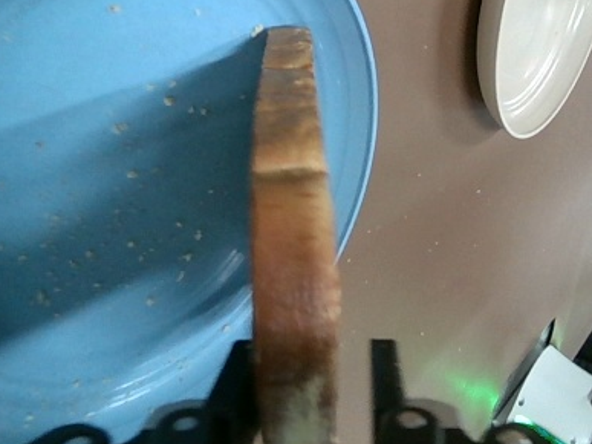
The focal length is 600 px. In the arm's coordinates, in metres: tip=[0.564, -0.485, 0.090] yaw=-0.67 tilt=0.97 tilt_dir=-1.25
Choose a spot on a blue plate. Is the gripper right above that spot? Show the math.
Blue plate: pixel (57, 135)
Spot straight below the gripper: (134, 245)
Error right in the picture ≈ -0.013 m
Error up in the picture ≈ 0.051 m
Picture right, in the arm's axes = (cos(yaw), sin(yaw)) = (cos(-0.67), sin(-0.67)) = (0.784, -0.621)
Picture up, in the arm's axes = (-sin(yaw), cos(yaw)) = (0.621, 0.784)
Move = error right × picture right + error up × picture up = -0.013 × (0.784, -0.621) + 0.051 × (0.621, 0.784) = (0.021, 0.048) m
Target = tip + move = (0.564, -0.485) + (0.021, 0.048) = (0.585, -0.437) m
Length of the move = √(0.021² + 0.048²) = 0.052 m
Lined up (within 0.02 m)? 0.052 ≥ 0.02, so no
